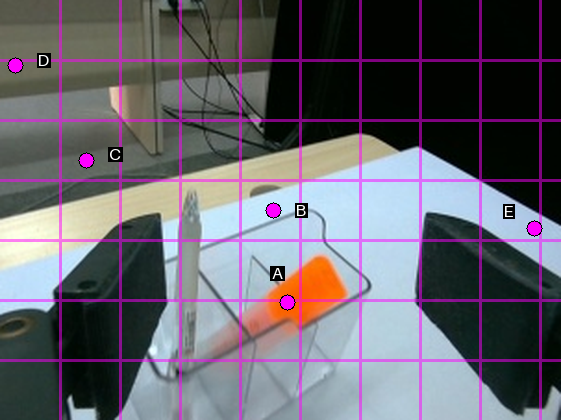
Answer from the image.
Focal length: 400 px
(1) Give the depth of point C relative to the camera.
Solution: 1693 millimeters
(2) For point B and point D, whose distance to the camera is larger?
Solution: Point D
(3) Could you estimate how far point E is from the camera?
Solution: 455 millimeters
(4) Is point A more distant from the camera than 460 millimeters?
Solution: No
